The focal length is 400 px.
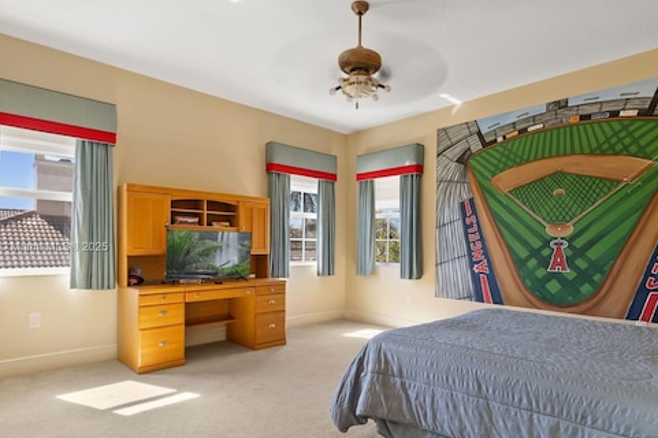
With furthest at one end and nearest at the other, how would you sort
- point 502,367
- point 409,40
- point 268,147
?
point 268,147, point 409,40, point 502,367

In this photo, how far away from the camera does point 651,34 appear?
9.84 feet

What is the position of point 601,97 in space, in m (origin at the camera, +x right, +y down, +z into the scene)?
(2.50, -1.10, 3.46)

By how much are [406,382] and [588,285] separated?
8.15 feet

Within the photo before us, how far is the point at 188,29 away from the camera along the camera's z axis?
3413 mm

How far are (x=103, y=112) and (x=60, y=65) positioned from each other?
1.59 feet

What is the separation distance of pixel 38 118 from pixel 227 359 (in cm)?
264

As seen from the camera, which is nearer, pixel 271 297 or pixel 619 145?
pixel 619 145

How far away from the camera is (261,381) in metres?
3.28

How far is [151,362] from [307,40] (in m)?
3.07

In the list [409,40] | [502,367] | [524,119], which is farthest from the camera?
[524,119]

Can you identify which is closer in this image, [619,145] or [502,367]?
[502,367]

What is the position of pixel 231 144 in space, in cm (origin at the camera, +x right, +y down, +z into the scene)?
(-112, -86, 491)

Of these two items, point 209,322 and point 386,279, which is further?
point 386,279

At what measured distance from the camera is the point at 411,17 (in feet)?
9.81

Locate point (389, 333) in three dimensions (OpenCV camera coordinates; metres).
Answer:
(0.35, 0.66, 2.20)

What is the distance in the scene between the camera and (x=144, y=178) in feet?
14.0

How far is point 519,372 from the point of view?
1580mm

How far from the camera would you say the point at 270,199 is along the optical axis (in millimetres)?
5005

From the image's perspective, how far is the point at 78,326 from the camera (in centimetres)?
384

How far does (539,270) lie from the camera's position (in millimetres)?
3722

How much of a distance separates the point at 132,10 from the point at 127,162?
1475 mm

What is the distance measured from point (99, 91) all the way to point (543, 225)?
4448 mm
